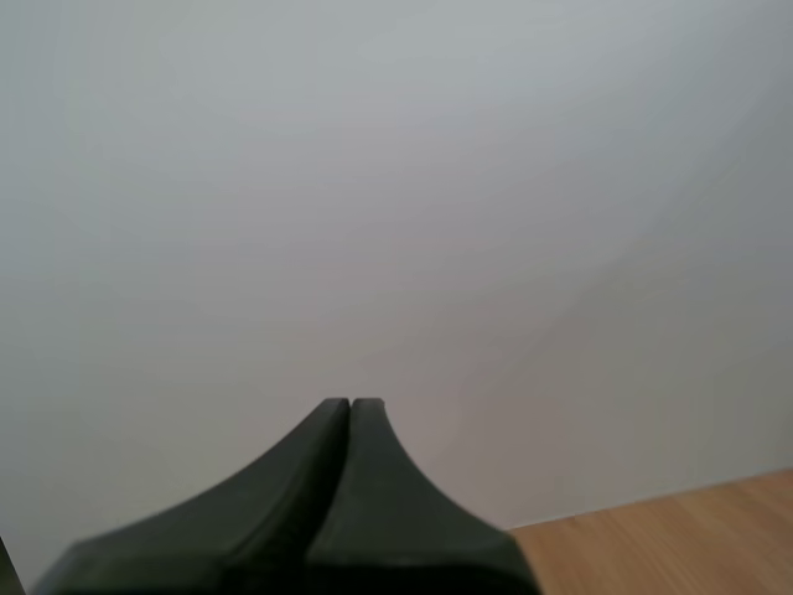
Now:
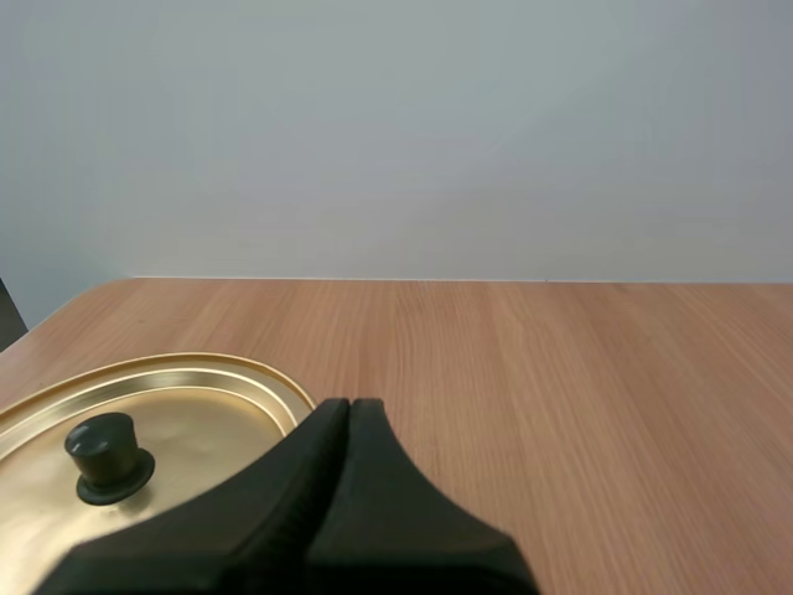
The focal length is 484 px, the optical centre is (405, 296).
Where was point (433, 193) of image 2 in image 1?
hidden
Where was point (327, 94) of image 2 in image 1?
hidden
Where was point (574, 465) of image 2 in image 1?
out of view
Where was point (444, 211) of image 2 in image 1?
hidden
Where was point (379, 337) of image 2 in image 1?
out of view
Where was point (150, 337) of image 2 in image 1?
out of view
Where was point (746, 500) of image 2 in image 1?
out of view
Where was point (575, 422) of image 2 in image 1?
out of view
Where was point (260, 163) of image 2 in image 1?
hidden
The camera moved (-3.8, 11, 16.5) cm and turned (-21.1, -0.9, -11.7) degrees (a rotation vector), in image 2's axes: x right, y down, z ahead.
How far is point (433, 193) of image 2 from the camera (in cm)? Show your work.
In image 1: hidden, so can't triangulate
Depth by eye ≈ 45.9 cm
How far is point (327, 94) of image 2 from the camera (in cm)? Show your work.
In image 1: hidden, so can't triangulate
Depth by eye ≈ 41.4 cm
